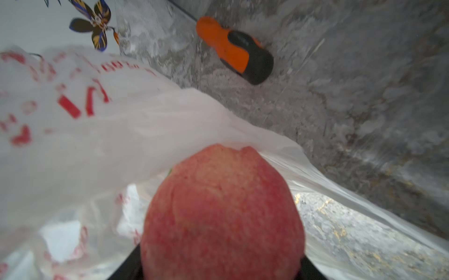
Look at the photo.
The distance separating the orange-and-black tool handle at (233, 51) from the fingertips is 13.3 centimeters.
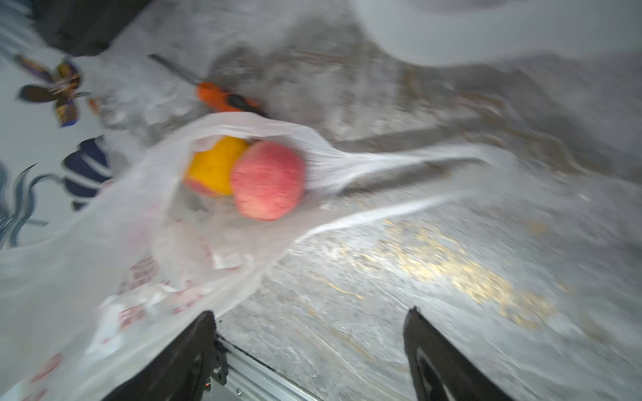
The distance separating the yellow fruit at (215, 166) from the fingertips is 17.0 centimeters.
